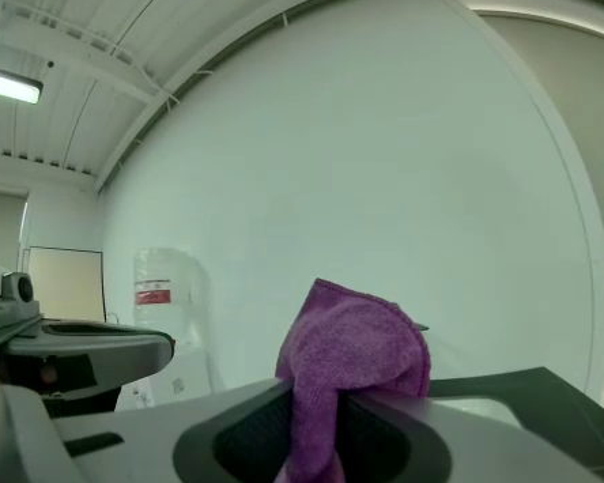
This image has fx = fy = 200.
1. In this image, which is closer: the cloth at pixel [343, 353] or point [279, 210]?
cloth at pixel [343, 353]
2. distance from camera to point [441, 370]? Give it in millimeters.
433
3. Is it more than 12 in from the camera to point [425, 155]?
Yep.
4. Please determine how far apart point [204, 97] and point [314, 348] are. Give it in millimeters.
1721
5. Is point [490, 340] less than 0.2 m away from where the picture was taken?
Nope.
